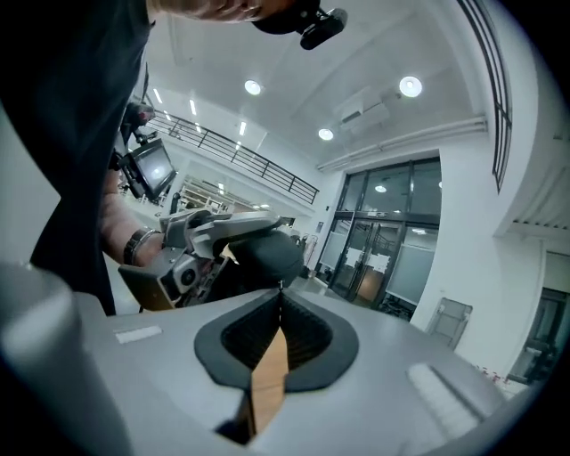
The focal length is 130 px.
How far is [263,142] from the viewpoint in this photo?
4779 mm

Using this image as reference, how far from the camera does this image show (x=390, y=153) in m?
3.00

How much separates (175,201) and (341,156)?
18.806ft

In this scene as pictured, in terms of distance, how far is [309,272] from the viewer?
13.800 ft

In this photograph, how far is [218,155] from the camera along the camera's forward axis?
3.98m

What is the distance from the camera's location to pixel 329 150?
15.846 feet

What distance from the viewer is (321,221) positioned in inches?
190.85

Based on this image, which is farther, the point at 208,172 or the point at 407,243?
the point at 208,172

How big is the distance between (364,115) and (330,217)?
3.43 meters

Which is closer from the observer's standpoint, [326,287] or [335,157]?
[326,287]

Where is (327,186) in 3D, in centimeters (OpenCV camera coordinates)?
(183.0, -151.7, 521.6)

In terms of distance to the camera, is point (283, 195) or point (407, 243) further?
point (283, 195)

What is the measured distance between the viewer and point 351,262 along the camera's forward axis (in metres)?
3.55

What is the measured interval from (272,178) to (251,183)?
0.78 metres

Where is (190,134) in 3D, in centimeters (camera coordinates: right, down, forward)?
(-312.9, -305.8, 354.4)

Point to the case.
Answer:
[267, 255]

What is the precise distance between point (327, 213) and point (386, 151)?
280.4 cm

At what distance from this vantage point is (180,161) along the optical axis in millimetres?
3772
